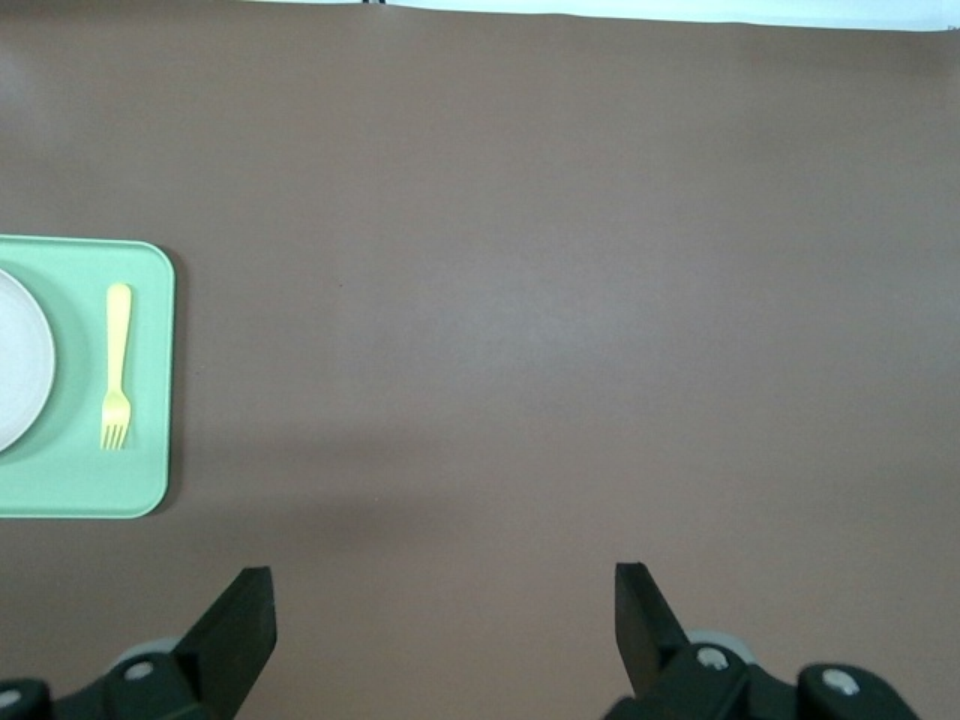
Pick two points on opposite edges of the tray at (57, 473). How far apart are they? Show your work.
Physical span ≈ 26.6 cm
Opposite edges: (86, 516), (87, 240)
Apparent span = √((87 - 86)² + (516 - 240)²) = 276 px
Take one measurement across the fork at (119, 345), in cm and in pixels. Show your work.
Physical span ≈ 15.9 cm
Opposite edges: (114, 449), (122, 284)
Apparent span = √((122 - 114)² + (449 - 284)²) = 165 px
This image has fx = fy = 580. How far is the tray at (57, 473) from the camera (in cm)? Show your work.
Distance from the camera = focal length × physical span / apparent span = 580 × 26.6 / 276 = 55.9 cm
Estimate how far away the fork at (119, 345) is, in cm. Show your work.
Distance from the camera = focal length × physical span / apparent span = 580 × 15.9 / 165 = 55.9 cm
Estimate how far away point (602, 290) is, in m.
0.60
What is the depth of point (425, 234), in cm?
58.6
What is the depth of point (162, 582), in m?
0.56
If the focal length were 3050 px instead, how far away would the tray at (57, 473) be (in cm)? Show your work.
Distance from the camera = focal length × physical span / apparent span = 3050 × 26.6 / 276 = 293.9 cm
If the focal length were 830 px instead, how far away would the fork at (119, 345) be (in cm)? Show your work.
Distance from the camera = focal length × physical span / apparent span = 830 × 15.9 / 165 = 80.0 cm
